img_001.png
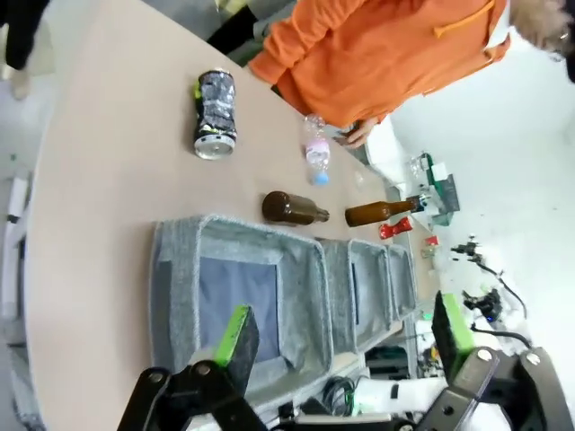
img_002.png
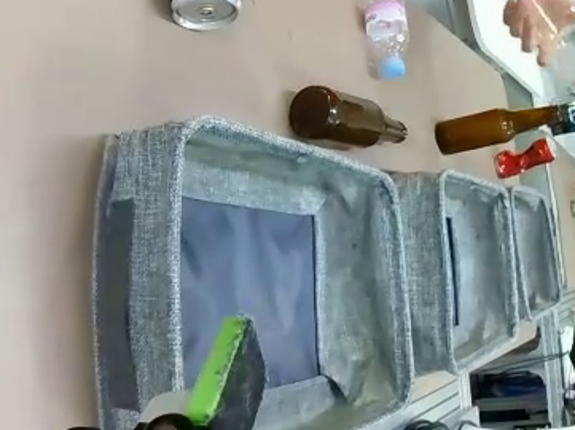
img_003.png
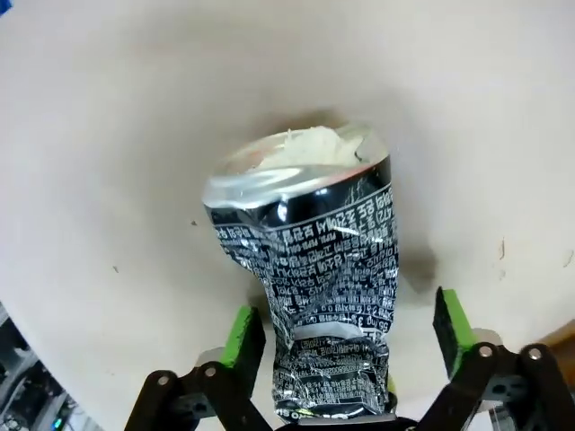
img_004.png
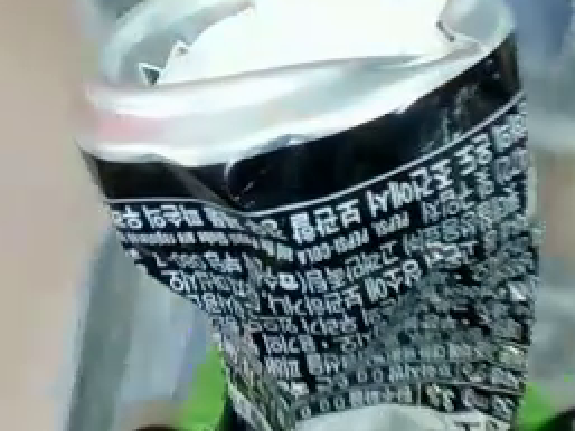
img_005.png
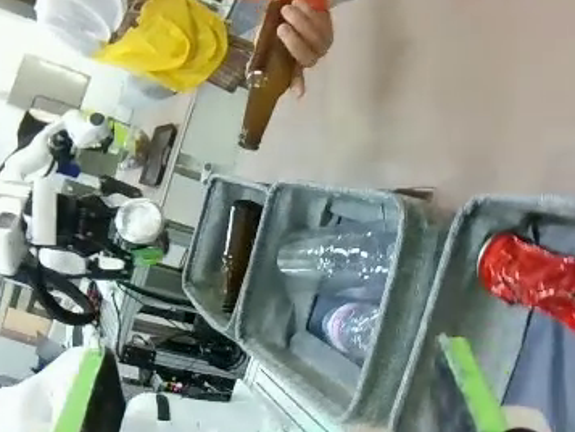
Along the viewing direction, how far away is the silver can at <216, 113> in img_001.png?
Its depth is about 0.436m.

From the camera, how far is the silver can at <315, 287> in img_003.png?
The camera is 0.092m from the silver can at <315, 287> in img_003.png.

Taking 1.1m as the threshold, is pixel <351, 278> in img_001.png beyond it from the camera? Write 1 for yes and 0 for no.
0

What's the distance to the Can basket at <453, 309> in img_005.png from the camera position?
Roughly 0.465m from the viewpoint.

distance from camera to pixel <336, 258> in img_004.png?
The camera is 0.093m from pixel <336, 258> in img_004.png.

